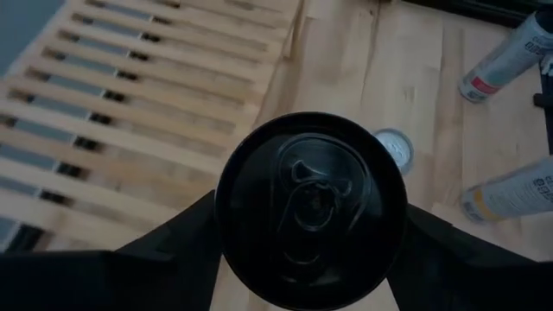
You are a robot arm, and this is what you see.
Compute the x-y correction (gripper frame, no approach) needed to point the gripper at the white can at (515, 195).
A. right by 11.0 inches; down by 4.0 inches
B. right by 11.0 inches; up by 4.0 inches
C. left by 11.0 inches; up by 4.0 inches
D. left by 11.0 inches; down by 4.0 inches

A.

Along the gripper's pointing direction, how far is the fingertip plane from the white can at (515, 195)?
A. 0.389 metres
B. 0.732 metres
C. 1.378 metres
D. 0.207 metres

D.

